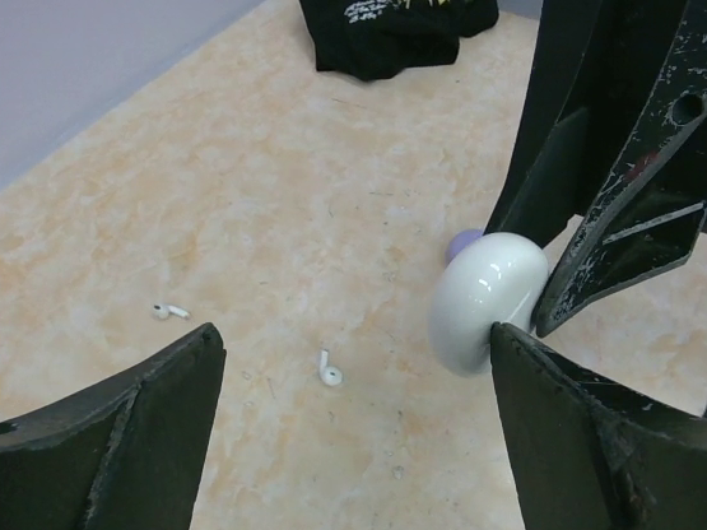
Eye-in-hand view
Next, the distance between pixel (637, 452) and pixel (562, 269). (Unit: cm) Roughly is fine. 9 cm
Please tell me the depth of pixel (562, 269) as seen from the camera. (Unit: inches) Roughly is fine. 6 in
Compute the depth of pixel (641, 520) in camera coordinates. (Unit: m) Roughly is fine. 0.07 m
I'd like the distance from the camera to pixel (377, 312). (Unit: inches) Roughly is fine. 17 in
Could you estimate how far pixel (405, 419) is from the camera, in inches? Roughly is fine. 15 in
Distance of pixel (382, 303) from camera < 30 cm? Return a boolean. false
